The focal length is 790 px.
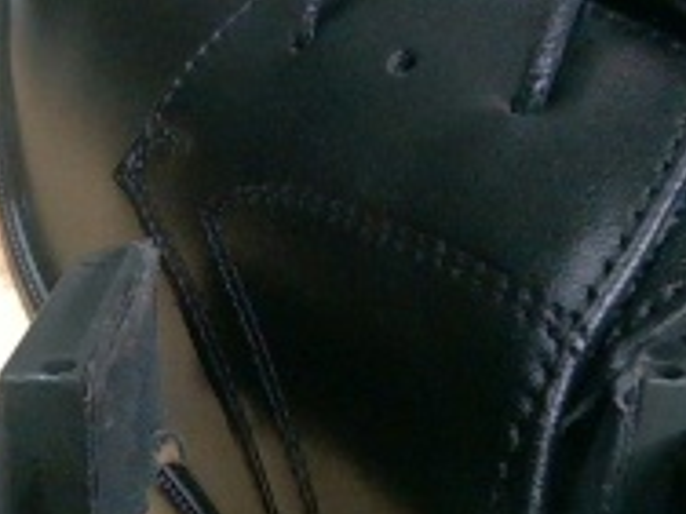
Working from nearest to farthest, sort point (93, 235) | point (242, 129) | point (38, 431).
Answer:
point (38, 431), point (242, 129), point (93, 235)

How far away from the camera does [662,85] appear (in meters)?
0.085

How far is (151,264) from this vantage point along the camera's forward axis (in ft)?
0.320

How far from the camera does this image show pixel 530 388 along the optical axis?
0.245 feet

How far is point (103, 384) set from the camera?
76mm

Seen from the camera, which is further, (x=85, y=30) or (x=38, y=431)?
(x=85, y=30)

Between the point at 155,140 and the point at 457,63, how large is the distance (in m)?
0.046

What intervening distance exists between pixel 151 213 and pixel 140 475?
4.1cm

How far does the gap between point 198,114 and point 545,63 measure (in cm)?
4.5

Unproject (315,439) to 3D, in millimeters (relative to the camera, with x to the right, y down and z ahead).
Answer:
(-3, 21, 90)

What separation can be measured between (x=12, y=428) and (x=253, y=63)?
0.182 ft

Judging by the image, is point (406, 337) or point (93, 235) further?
point (93, 235)

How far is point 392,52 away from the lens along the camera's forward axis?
9.5 cm

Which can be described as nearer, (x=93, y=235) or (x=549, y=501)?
(x=549, y=501)

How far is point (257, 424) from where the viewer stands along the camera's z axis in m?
0.096

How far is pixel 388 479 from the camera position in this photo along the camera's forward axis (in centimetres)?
8.3

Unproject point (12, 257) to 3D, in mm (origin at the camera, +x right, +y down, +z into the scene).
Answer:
(-69, 0, 159)

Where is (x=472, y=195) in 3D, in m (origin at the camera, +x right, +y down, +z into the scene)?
(0.013, -0.006, 0.083)

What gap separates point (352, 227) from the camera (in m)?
0.087

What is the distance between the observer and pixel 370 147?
0.090 meters

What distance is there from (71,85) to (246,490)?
0.080 meters

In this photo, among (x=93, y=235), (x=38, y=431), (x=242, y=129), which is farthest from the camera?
(x=93, y=235)
